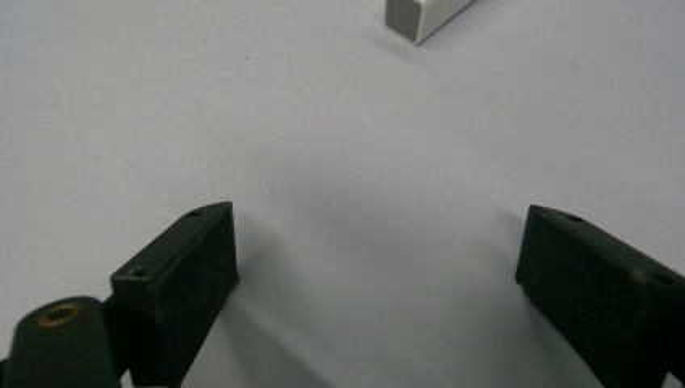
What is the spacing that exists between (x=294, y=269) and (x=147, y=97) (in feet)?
0.298

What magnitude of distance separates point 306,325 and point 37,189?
0.101 meters

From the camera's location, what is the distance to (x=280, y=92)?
134 mm

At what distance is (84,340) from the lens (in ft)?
0.156

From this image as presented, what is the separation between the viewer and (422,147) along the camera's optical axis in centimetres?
12.1

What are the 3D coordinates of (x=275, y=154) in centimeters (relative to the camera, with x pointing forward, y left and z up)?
(12.1, 2.3, 1.3)

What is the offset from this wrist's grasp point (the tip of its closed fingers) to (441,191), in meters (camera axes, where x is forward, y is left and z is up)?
(0.001, -0.023, 0.007)

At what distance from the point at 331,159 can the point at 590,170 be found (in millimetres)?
86

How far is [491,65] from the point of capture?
0.140 meters

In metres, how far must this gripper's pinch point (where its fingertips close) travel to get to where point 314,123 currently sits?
0.040

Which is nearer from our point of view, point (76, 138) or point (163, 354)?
point (163, 354)

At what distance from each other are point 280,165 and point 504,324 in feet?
0.270

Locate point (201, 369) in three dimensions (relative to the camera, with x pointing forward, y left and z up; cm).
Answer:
(8.8, 3.5, -4.4)

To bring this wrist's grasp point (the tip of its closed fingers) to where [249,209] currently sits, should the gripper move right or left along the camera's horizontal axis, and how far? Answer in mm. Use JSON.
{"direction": "left", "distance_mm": 38}

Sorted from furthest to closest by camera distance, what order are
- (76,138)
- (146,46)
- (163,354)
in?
(146,46)
(76,138)
(163,354)

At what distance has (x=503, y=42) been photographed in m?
0.146

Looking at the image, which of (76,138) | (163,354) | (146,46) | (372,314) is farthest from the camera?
(146,46)

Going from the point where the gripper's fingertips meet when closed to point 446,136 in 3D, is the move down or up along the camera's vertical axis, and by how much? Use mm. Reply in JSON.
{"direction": "up", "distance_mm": 27}

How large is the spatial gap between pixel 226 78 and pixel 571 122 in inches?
5.13

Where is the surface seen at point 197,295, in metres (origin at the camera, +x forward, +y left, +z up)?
(0.068, 0.028, -0.020)

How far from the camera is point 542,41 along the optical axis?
0.147 meters

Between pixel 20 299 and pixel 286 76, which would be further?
pixel 286 76

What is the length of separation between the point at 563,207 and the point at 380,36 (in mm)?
97

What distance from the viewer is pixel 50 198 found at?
0.115 meters

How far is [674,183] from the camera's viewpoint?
11.4cm

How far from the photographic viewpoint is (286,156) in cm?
12.1

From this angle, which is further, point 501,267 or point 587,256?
point 501,267
